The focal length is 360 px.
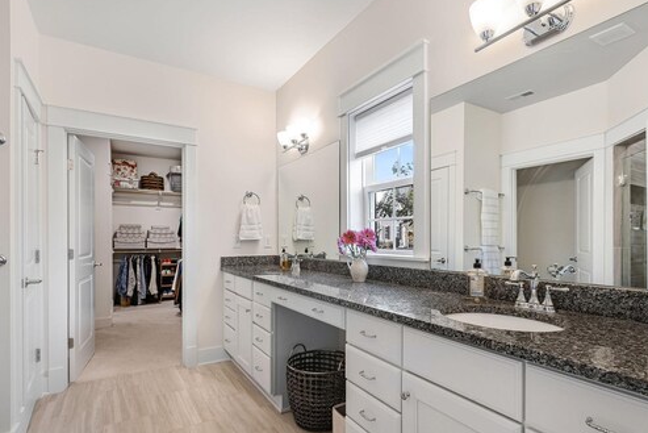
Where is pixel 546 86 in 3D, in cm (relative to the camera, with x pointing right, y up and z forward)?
(89, 51, 140)

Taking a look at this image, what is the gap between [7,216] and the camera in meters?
1.90

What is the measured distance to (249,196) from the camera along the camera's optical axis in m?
3.46

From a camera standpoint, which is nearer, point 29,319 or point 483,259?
point 483,259

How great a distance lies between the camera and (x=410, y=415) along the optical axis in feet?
3.70

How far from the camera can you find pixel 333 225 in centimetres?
272

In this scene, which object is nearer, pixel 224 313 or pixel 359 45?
pixel 359 45

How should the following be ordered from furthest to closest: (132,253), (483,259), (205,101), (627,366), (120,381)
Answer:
(132,253)
(205,101)
(120,381)
(483,259)
(627,366)

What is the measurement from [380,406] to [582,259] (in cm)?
92

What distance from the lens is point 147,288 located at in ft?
19.0

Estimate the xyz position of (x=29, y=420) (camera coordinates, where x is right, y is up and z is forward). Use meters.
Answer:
(-1.75, -1.23, 2.17)

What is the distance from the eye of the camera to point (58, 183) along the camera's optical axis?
2749mm

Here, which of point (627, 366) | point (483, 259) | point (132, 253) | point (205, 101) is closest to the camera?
point (627, 366)

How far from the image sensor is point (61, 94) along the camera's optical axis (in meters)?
2.84

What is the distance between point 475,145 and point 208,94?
254cm

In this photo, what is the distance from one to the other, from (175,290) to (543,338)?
5.35 m

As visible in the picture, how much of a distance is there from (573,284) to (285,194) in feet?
8.40

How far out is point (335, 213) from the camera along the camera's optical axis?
270 cm

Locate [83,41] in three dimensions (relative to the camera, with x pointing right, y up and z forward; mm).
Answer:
(-1786, 1294, 2891)

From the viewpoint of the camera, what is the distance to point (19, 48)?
2.15 m

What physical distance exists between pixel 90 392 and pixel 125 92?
2300mm

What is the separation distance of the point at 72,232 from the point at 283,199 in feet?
5.48

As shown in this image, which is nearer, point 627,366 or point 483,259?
point 627,366
